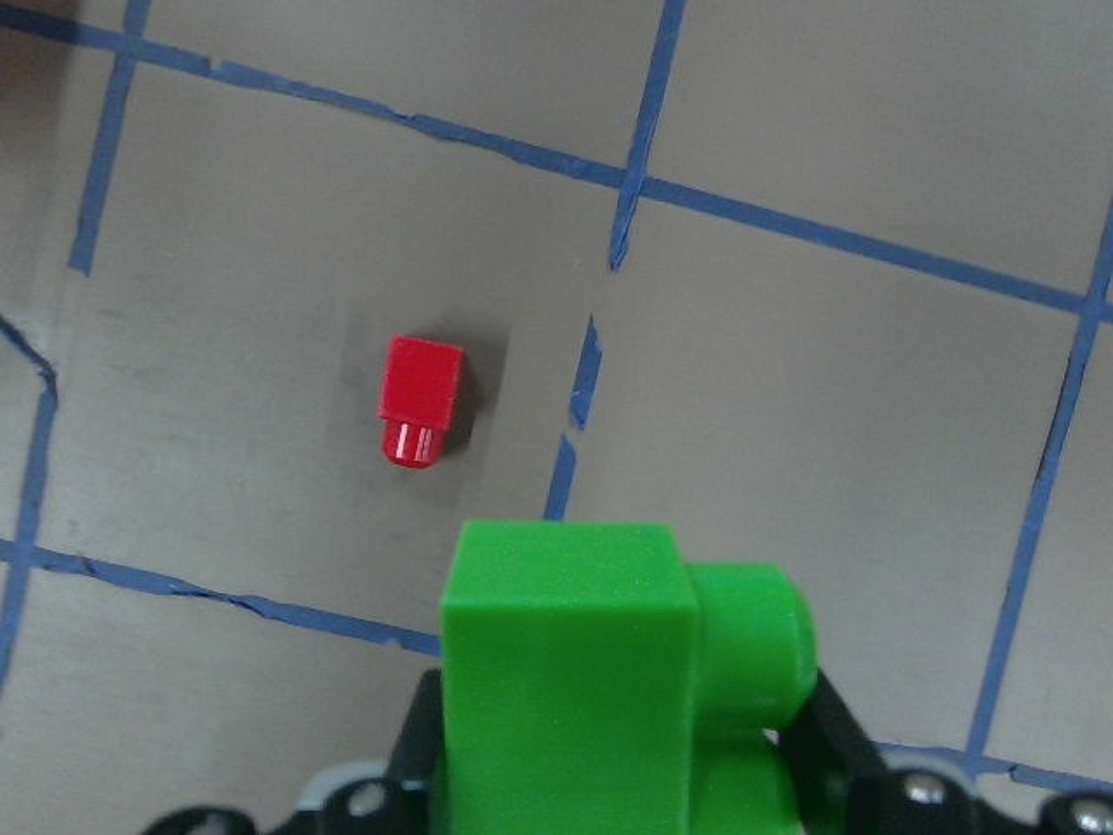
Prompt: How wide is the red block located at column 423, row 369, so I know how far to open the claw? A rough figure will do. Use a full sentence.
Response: The red block located at column 423, row 369 measures 3 centimetres across.

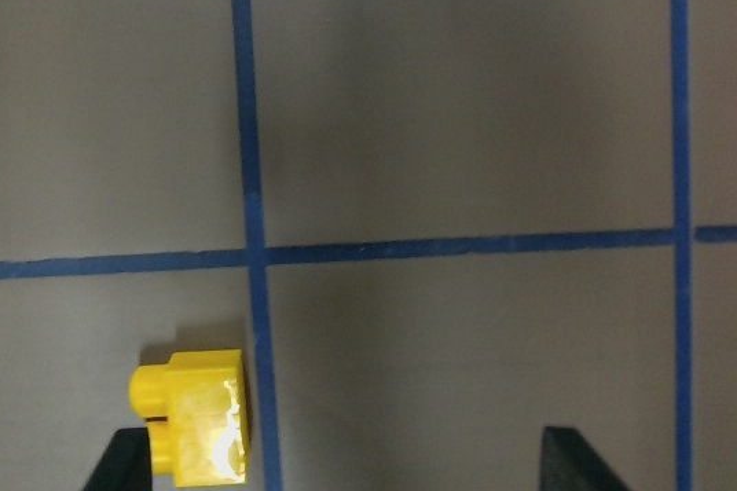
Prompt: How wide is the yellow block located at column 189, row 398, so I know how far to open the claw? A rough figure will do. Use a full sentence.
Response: The yellow block located at column 189, row 398 measures 5 centimetres across.

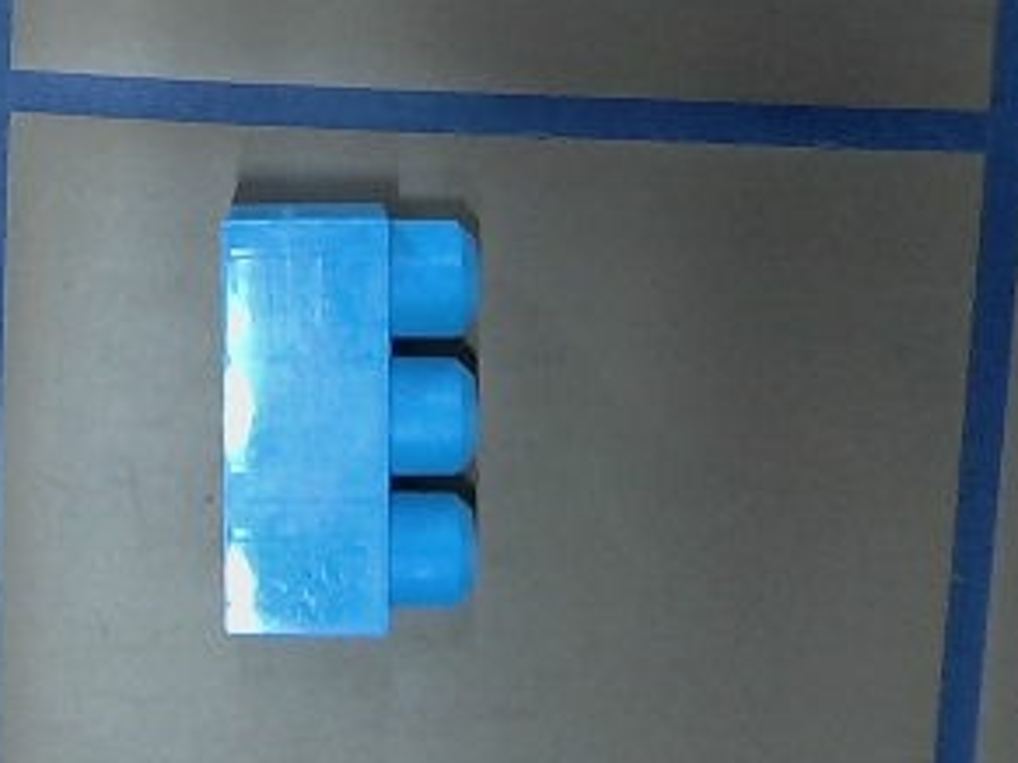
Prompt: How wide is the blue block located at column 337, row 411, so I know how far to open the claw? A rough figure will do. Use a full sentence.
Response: The blue block located at column 337, row 411 measures 6 centimetres across.

